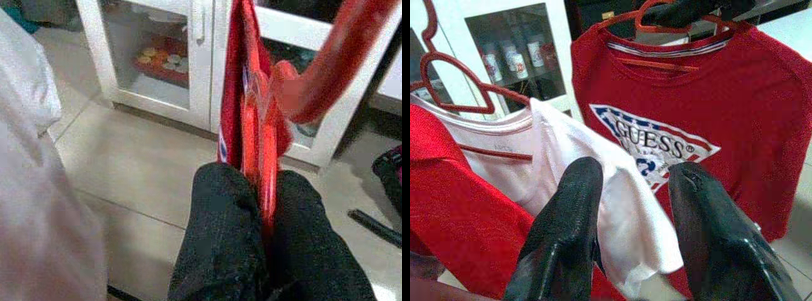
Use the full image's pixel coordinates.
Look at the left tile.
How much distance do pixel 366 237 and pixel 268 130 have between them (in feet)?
3.198

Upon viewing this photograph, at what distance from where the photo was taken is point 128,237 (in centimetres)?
93.5

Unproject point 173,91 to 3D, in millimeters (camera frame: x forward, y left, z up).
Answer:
(1076, 78, 170)

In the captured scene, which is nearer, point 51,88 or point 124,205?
point 51,88

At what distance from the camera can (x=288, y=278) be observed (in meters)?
0.062

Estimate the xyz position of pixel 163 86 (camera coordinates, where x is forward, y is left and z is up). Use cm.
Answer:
(109.3, 11.1, 18.6)

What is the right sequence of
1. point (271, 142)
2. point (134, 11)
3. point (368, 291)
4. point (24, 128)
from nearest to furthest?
point (368, 291) < point (271, 142) < point (24, 128) < point (134, 11)

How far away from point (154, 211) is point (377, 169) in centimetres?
62.2

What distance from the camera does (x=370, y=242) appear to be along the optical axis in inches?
36.53

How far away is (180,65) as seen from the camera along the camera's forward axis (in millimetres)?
1085

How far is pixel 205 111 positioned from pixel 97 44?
0.328m

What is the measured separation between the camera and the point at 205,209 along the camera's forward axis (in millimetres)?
70

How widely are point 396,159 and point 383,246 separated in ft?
0.743

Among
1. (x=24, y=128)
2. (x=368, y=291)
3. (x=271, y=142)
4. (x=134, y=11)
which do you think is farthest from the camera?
(x=134, y=11)

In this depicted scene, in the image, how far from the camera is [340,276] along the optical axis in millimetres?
60

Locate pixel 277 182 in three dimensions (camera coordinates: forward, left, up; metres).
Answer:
(0.082, -0.017, -0.007)

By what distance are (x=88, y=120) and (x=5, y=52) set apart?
77.9 cm

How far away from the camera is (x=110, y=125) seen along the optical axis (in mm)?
1141

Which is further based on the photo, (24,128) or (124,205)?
(124,205)

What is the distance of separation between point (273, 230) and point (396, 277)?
3.199 ft

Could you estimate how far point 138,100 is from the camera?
3.590ft

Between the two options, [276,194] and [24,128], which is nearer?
[276,194]

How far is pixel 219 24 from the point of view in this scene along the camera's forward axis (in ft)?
2.538
